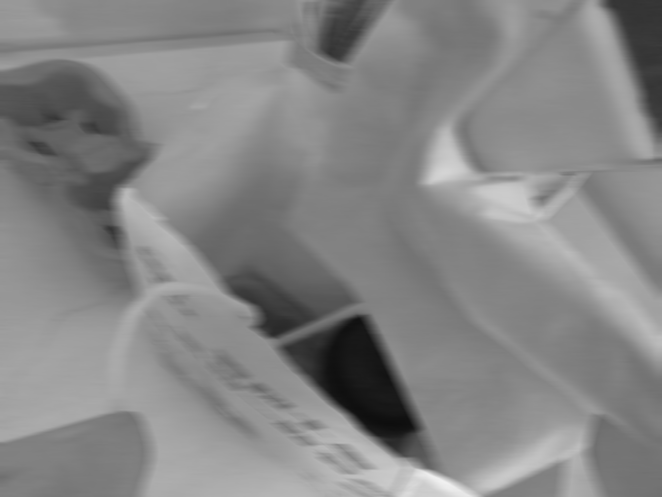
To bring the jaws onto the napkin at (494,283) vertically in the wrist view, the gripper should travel 0.03 m up.
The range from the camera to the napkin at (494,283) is 0.10 m.
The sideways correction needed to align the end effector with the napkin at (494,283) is 0.03 m right.
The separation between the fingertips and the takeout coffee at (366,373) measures 0.20 m.
